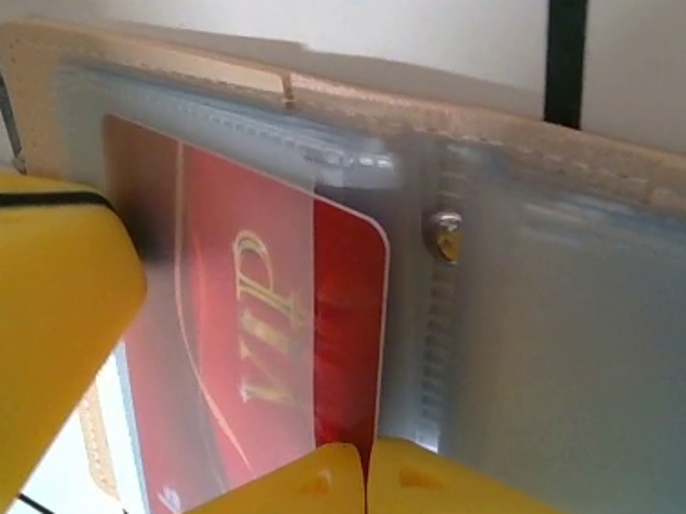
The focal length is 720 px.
What lateral and vertical jog brings the TCP onto the line toward the card holder at (674, 345)?
Answer: right by 3 centimeters, up by 3 centimeters
Going 3 centimeters along the direction the fingers point: short of the red VIP credit card still? Write 1 for yes and 0 for no.
Answer: 0
Which side would I find the red VIP credit card on relative to my fingers, left or right?
Answer: left
